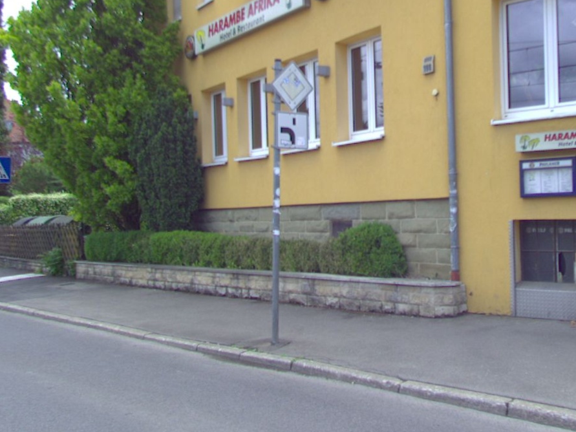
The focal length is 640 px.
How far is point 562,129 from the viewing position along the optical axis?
24.1ft

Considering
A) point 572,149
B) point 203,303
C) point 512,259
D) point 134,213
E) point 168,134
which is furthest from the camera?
point 134,213

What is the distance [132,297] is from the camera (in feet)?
40.0

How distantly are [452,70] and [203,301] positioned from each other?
5524 millimetres

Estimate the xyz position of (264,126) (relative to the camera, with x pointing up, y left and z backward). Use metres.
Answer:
(1.70, 0.46, -12.69)

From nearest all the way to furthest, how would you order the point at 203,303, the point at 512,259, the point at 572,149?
the point at 572,149, the point at 512,259, the point at 203,303

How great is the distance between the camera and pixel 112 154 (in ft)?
46.2

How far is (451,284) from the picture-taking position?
8.09 m

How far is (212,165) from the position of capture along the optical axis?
13.8m

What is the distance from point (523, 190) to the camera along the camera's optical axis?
7716mm

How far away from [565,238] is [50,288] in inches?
425

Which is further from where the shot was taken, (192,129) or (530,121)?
(192,129)

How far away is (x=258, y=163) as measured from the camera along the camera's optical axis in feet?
40.6

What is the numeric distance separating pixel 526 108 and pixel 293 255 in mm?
4393

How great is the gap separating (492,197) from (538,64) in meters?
1.73

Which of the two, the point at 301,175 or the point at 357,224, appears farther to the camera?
the point at 301,175

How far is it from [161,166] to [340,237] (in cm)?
517

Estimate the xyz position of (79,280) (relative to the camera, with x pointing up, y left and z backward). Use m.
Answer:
(-1.45, 4.83, -15.48)

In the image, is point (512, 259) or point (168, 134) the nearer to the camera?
point (512, 259)

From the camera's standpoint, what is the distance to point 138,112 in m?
13.9

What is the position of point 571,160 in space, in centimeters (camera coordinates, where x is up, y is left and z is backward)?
(64, -333, -733)

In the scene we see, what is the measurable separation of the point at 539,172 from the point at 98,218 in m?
10.2

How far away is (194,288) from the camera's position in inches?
476
